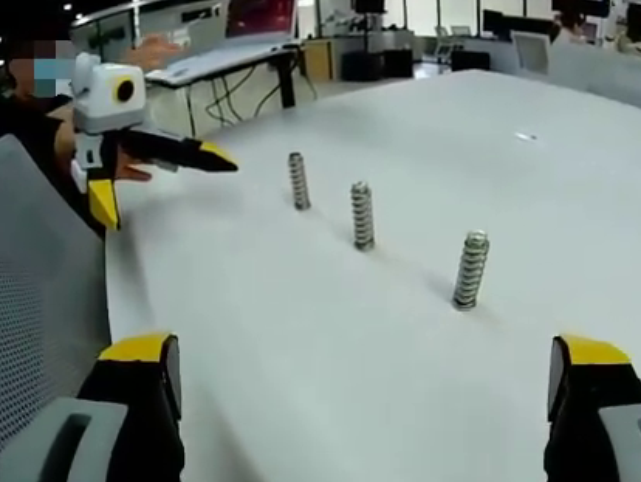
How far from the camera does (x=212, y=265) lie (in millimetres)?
279

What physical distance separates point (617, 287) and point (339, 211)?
0.264 m

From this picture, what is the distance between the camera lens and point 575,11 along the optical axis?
188.9cm

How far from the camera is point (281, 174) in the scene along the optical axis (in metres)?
0.412

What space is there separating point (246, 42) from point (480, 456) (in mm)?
802

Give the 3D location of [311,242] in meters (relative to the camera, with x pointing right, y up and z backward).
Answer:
(-0.007, -0.001, -0.288)

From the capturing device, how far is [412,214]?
0.301 metres

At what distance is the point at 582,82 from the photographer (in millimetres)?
742

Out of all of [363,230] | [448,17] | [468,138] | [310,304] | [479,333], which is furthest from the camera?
[448,17]

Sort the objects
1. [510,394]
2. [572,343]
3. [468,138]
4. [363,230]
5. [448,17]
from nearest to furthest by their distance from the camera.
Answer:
[572,343], [510,394], [363,230], [468,138], [448,17]

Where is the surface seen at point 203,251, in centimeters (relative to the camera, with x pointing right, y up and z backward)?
(-11.0, -1.2, -29.6)

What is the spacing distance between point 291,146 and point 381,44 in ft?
18.056

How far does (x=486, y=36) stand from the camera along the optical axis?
13.578 ft

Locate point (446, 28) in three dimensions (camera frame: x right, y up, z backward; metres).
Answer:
(2.265, 3.856, -4.785)

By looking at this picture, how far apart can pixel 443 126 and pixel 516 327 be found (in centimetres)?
41.3

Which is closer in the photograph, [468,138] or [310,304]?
[310,304]

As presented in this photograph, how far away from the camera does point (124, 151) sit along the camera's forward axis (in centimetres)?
31.0

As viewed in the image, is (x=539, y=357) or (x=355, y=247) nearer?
(x=539, y=357)

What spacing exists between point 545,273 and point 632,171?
30.8cm

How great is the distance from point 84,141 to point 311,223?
23.3cm

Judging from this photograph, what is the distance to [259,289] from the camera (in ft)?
0.814

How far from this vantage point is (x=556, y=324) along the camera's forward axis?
0.171m

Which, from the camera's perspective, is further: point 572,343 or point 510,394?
point 510,394
